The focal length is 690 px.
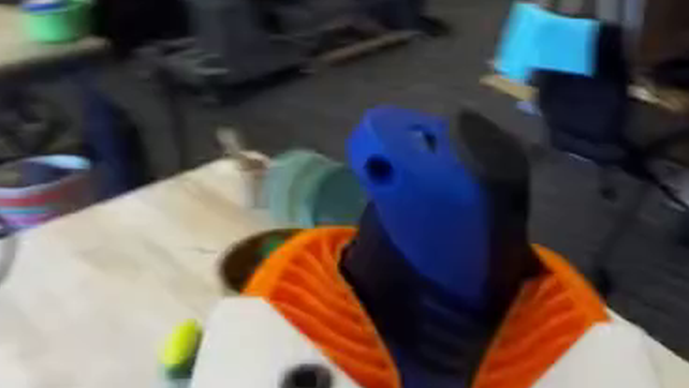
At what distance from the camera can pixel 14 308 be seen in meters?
0.865

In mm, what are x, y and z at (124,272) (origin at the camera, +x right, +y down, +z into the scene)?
(-277, 101, 916)

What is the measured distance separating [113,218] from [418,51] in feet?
13.197

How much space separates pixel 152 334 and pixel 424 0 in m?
5.050

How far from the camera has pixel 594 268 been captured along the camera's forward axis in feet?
7.797

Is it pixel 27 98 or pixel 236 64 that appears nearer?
pixel 27 98

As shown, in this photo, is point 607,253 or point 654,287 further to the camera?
point 607,253

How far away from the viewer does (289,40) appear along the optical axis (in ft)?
14.364

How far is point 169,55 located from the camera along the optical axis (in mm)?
4153

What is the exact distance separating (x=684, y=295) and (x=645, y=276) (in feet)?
0.490

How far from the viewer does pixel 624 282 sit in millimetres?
2296

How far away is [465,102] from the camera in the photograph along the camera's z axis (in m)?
3.917

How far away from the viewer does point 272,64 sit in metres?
4.242

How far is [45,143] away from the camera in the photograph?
2.825 meters

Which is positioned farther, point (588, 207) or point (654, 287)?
point (588, 207)

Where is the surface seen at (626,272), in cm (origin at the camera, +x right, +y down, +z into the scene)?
(100.1, 28.1, 233.9)

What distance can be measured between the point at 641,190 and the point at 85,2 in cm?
225.5
